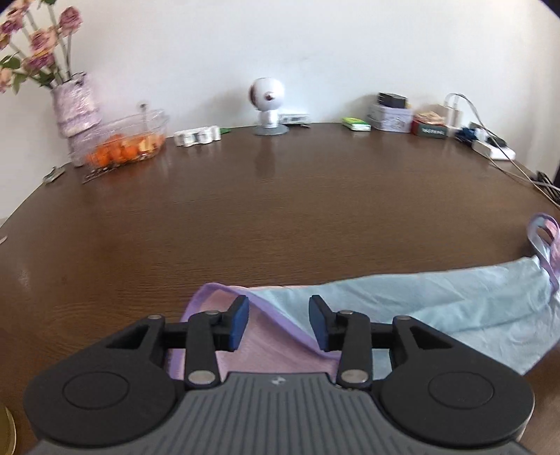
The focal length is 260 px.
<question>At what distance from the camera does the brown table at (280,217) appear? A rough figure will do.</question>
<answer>30 cm</answer>
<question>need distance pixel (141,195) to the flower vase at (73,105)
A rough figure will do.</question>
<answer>39 cm</answer>
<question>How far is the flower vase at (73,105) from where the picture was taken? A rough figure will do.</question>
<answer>43 cm</answer>
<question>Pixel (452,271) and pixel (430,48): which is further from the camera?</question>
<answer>pixel (430,48)</answer>
